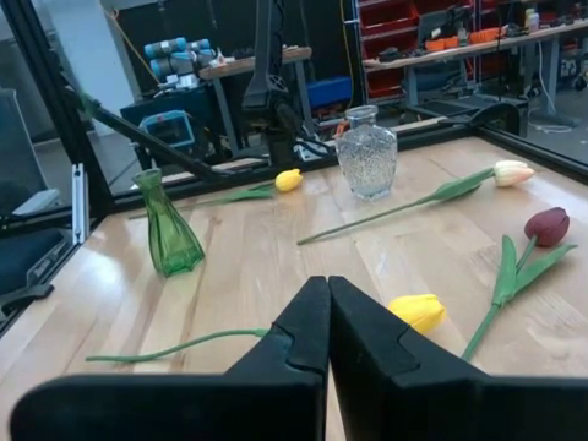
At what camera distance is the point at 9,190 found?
1.643 m

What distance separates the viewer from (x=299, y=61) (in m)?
2.719

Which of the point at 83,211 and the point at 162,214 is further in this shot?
the point at 83,211

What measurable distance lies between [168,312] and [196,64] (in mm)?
2690

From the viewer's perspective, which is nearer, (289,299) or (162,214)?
(289,299)

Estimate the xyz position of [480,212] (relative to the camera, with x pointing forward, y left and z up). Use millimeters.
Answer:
(487, -230, 10)

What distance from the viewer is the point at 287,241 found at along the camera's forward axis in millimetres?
519

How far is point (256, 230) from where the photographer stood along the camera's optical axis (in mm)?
569

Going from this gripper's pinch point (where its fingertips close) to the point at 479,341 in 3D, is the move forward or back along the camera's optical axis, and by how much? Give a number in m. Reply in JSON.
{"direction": "forward", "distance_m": 0.198}

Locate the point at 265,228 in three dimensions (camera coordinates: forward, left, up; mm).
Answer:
(568, 42, -11)

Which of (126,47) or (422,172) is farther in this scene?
(126,47)

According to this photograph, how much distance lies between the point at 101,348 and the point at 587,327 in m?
0.428

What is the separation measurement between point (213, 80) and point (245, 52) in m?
0.483

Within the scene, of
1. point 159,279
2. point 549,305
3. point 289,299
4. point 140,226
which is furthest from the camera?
point 140,226

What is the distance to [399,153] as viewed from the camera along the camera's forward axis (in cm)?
74.6

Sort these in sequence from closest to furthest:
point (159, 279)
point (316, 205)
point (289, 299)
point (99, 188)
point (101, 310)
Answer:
point (289, 299) → point (101, 310) → point (159, 279) → point (316, 205) → point (99, 188)

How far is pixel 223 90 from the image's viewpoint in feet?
9.074

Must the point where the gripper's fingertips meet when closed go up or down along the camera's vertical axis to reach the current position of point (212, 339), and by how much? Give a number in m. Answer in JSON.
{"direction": "down", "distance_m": 0.093}

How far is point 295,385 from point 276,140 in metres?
0.728

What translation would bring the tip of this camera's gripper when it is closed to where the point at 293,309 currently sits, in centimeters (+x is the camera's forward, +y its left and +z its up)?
(-2.7, 1.0, 0.1)

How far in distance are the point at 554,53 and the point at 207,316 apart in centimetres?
397.9

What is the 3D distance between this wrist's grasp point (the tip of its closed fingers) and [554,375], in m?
0.247

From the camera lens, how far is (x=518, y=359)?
11.19 inches

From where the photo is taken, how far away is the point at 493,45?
2.890 m

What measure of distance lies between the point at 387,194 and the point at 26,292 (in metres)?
0.520

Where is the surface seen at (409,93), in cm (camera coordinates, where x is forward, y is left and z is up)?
(335.0, -97.9, 107.4)

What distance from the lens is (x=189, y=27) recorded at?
173.33 inches
